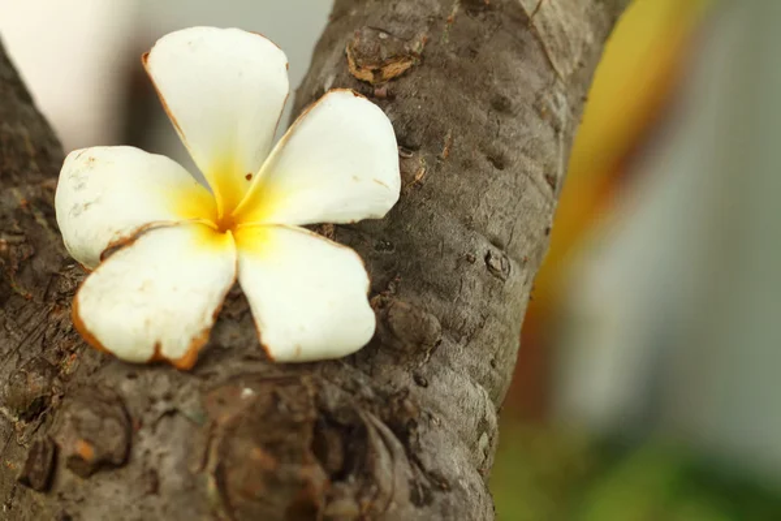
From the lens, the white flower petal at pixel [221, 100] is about two hundred nineteen millimetres away.
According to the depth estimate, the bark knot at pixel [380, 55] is two hundred fifty-six millimetres from the camera.
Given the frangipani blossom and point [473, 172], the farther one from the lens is point [473, 172].
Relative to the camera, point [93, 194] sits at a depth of two hundred fifteen millimetres.
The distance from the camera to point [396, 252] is two hundred thirty-five millimetres.
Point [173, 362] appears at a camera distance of two hundred six millimetres.
